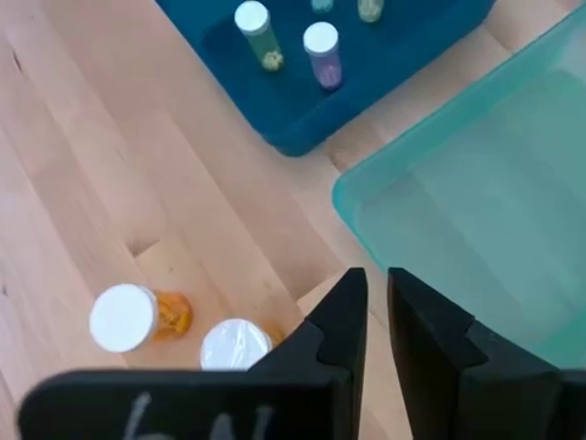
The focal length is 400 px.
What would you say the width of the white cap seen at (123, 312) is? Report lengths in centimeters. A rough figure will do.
5 centimeters
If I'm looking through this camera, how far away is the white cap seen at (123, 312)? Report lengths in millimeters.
257 millimeters
